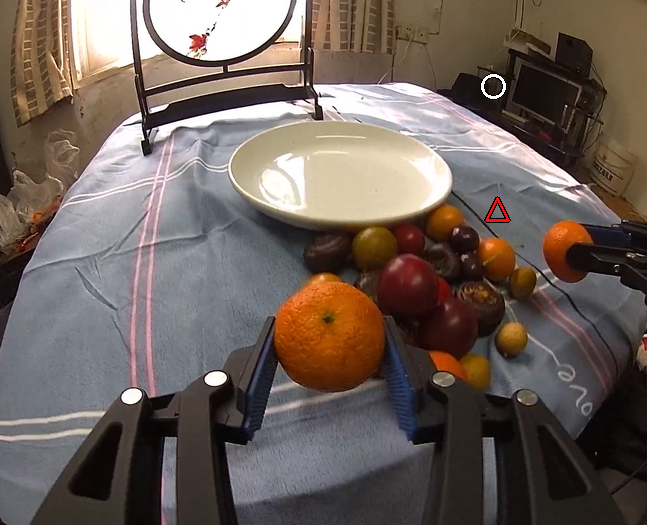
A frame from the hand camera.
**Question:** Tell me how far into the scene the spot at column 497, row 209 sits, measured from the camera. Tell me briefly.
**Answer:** Around 30.6 centimetres.

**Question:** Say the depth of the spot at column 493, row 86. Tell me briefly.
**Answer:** 119.2 centimetres, roughly.

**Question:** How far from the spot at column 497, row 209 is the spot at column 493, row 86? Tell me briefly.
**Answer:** They're about 148.4 centimetres apart.

